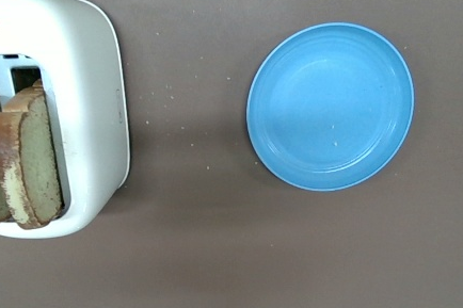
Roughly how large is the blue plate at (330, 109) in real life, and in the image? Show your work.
Physical span ≈ 19.8 cm
Edge pixels: (330, 23), (330, 190)
Span in pixels = 190 - 23 = 167 px
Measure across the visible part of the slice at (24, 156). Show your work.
Physical span ≈ 10.6 cm
Edge pixels: (14, 95), (36, 227)
Span in pixels = sqrt((36 - 14)^2 + (227 - 95)^2) = 134 px
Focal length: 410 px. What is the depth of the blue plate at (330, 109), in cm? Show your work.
Distance = focal length * physical span / span in pixels = 410 * 19.8 / 167 = 48.6 cm
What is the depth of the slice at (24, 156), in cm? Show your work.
Distance = focal length * physical span / span in pixels = 410 * 10.6 / 134 = 32.4 cm
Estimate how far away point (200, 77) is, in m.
0.499
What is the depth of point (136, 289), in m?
0.611
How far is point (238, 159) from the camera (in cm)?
53.7
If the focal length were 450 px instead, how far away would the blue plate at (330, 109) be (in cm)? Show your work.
Distance = focal length * physical span / span in pixels = 450 * 19.8 / 167 = 53.4 cm
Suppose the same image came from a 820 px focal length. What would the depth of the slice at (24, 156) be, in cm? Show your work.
Distance = focal length * physical span / span in pixels = 820 * 10.6 / 134 = 64.9 cm
